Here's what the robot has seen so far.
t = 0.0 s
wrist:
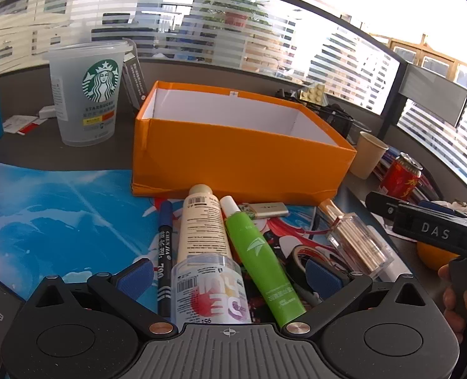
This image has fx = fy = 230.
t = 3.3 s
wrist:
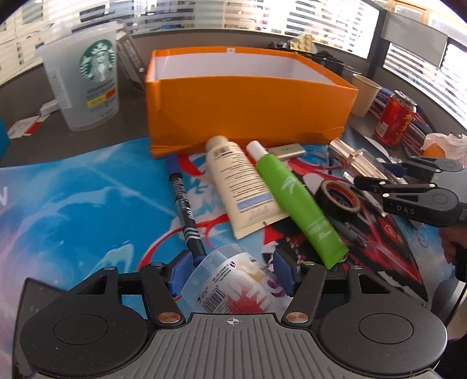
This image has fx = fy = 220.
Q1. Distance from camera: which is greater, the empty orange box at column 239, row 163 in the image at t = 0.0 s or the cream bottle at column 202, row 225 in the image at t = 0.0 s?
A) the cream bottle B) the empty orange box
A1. B) the empty orange box

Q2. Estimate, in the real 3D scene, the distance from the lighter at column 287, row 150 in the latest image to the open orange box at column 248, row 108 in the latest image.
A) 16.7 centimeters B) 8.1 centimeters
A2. B) 8.1 centimeters

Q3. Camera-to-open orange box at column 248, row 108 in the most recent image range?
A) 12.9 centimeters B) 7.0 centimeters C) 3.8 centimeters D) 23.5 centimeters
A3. D) 23.5 centimeters

